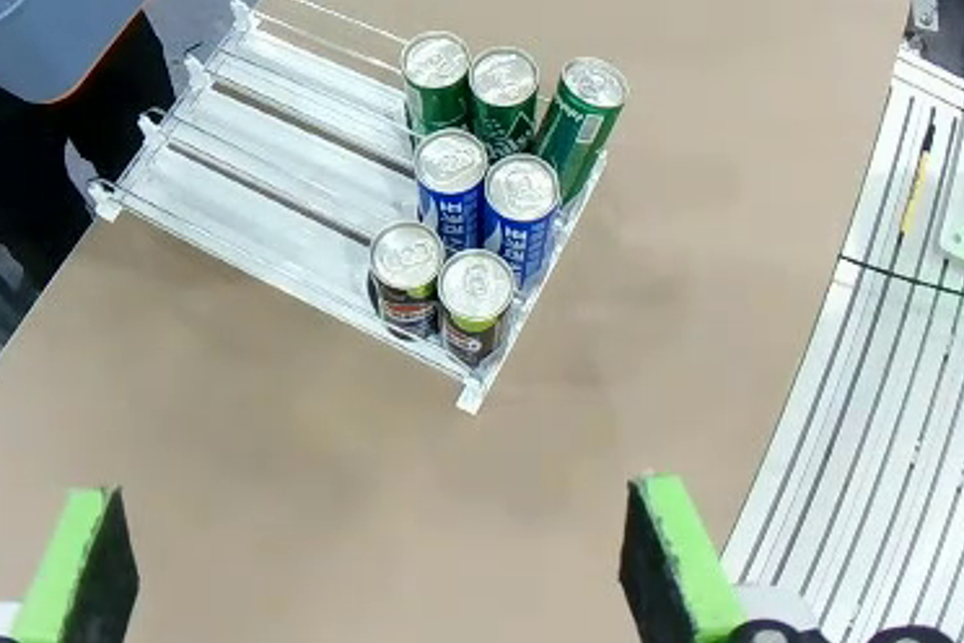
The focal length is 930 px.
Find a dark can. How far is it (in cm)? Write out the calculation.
Position in the image: (592, 92)
Edges: (547, 115), (604, 140)
Span in pixels = sqrt((604 - 547)^2 + (140 - 115)^2) = 62 px
Physical span ≈ 4.6 cm
Distance = focal length * physical span / span in pixels = 930 * 4.6 / 62 = 69.0 cm
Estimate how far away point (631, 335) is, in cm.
72.5
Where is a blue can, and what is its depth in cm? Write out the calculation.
Position in the image: (522, 187)
Edges: (485, 222), (553, 222)
Span in pixels = 553 - 485 = 68 px
Physical span ≈ 4.6 cm
Distance = focal length * physical span / span in pixels = 930 * 4.6 / 68 = 62.9 cm
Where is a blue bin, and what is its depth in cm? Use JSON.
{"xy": [40, 35], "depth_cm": 53.9}
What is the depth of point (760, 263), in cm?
74.2
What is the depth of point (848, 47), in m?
0.829
